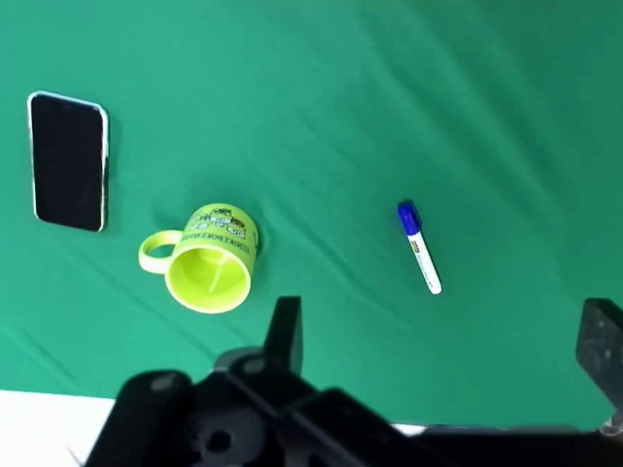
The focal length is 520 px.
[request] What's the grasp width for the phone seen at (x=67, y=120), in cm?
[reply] 7.7 cm
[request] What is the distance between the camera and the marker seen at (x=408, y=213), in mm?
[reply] 593 mm
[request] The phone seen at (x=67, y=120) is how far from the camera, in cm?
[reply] 52.6 cm
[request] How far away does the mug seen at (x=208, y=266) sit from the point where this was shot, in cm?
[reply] 61.1 cm
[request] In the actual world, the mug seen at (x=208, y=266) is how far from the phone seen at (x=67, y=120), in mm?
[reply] 210 mm
